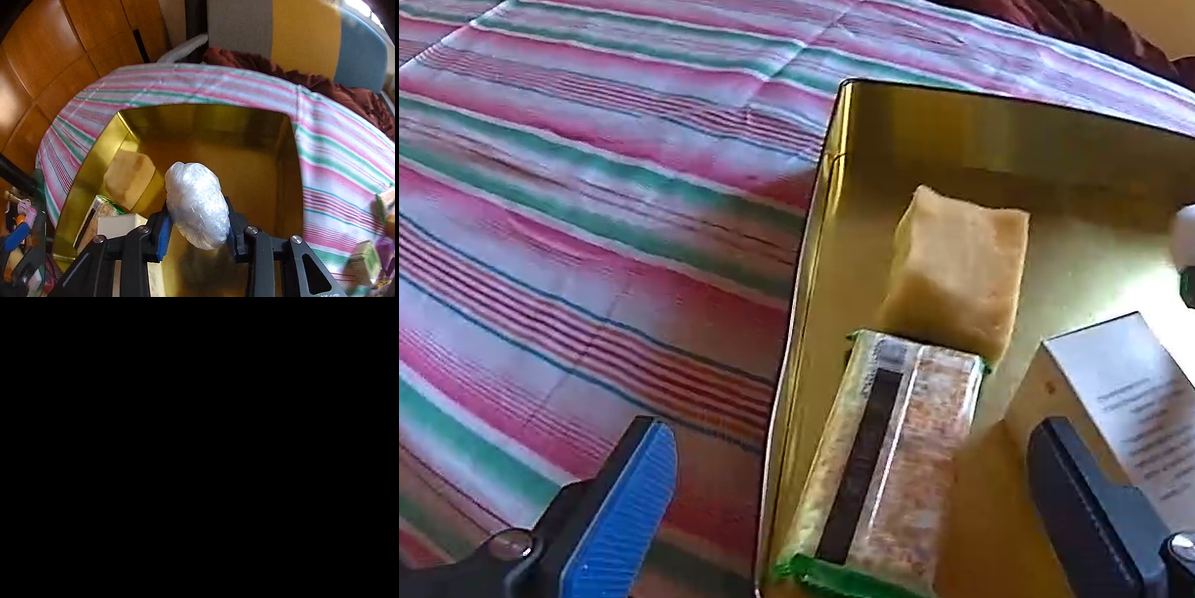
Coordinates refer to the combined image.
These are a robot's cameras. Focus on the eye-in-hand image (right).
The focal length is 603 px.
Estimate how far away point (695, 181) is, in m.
0.328
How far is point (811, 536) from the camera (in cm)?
17.8
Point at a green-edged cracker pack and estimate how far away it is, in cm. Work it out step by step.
Position in the image: (888, 473)
Edge pixels: (814, 457), (951, 485)
Span in the image = √((951 − 814)² + (485 − 457)²) = 140 px
Real span ≈ 4.8 cm
Distance = focal length × real span / span in the image = 603 × 4.8 / 140 = 20.7 cm
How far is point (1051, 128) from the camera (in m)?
0.333
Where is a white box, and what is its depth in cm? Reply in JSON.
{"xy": [1157, 429], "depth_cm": 17.3}
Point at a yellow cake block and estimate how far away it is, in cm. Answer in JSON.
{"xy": [962, 269], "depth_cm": 25.5}
